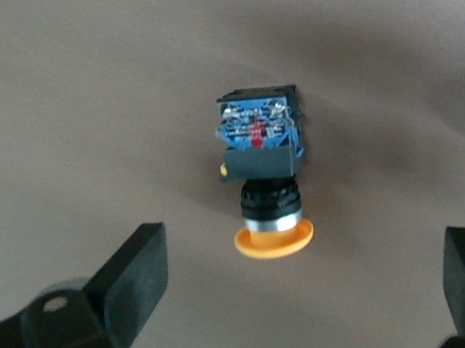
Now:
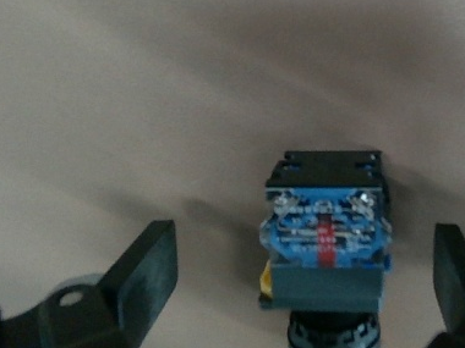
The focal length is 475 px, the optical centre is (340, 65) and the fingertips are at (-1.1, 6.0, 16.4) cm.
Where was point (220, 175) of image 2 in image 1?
[192, 106]
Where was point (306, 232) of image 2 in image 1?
[243, 128]
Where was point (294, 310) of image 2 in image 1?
[241, 181]
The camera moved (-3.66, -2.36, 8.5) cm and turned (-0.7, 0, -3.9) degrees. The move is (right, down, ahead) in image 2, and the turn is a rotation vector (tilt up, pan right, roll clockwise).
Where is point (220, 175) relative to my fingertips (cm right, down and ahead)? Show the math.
Match in image 1: (192, 106)
Lens distortion: small
Corrected for the turn = (192, 106) rotated by (0.7, 0, 3.9) degrees = (190, 90)
Shift in y = 90 - 175 = -85 px
Pixels from centre = 90 - 65 = 25 px
Depth = (focal length * move down - pixels from centre * move ahead) / shift = (475 * (-2.36) - 25 * 8.5) / (-85) = (-1121 - 212.5) / (-85) = -1333.5 / (-85) = 15.7 cm
Right of the camera = (x - centre x) * depth / focal length = (220 - 340) * 15.7 / 475 = -4.0 cm
Down from the camera = (y - centre y) * depth / focal length = (175 - 65) * 15.7 / 475 = 3.6 cm
From the fingertips = (right, down, depth) - fingertips = (-4.0, 3.6, 15.7) - (-1.1, 6.0, 16.4) = (-2.9, -2.4, -0.7) cm
Between the fingers? no
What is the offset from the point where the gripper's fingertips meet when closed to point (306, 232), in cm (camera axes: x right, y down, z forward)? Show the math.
Match in image 1: (243, 128)
Lens distortion: small
Corrected for the turn = (243, 128) rotated by (0.7, 0, 3.9) degrees = (239, 115)
Shift in y = 115 - 232 = -117 px
Pixels from centre = 115 - 65 = 50 px
Depth = (focal length * move down - pixels from centre * move ahead) / shift = (475 * (-2.36) - 50 * 8.5) / (-117) = (-1121 - 425) / (-117) = -1546 / (-117) = 13.2 cm
Right of the camera = (x - centre x) * depth / focal length = (306 - 340) * 13.2 / 475 = -0.9 cm
Down from the camera = (y - centre y) * depth / focal length = (232 - 65) * 13.2 / 475 = 4.6 cm
From the fingertips = (right, down, depth) - fingertips = (-0.9, 4.6, 13.2) - (-1.1, 6.0, 16.4) = (0.2, -1.4, -3.2) cm
Between the fingers? maybe
